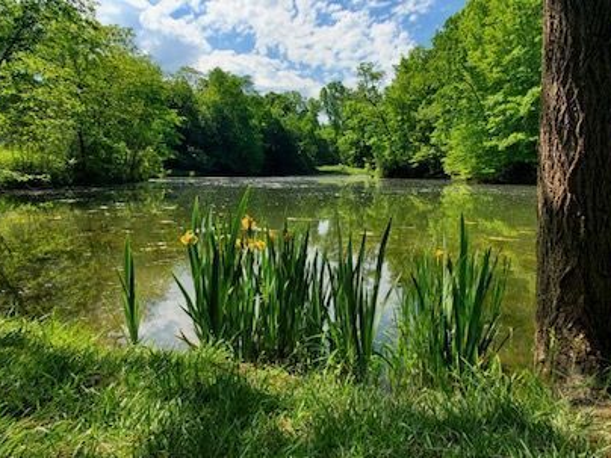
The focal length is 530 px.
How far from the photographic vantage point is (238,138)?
142 feet

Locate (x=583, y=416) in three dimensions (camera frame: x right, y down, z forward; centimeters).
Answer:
(92, 62, 170)

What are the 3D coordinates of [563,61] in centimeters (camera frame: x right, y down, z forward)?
(100, -65, 199)

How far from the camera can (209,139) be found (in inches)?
1660

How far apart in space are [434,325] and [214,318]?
112 centimetres

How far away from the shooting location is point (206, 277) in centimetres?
271

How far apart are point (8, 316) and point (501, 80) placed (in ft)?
72.6

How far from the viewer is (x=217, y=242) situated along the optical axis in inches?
105

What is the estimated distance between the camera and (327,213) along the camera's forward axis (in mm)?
10636

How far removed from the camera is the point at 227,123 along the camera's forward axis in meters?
43.1

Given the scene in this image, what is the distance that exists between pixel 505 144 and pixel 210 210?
60.1 ft

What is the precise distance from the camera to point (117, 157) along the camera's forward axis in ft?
77.5

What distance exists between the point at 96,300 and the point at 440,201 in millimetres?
10113

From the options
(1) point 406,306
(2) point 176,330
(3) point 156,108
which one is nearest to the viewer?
(1) point 406,306

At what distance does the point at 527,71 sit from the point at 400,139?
12949 mm

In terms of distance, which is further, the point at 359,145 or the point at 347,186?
the point at 359,145

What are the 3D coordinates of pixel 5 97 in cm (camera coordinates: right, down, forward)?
(-571, -251, 1063)

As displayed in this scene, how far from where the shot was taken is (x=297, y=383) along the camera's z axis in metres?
2.19

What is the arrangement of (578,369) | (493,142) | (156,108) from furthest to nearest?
1. (156,108)
2. (493,142)
3. (578,369)

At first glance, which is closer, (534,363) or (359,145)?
(534,363)

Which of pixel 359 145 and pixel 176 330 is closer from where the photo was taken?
pixel 176 330

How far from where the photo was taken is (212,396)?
1903mm

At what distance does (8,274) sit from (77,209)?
6.87m
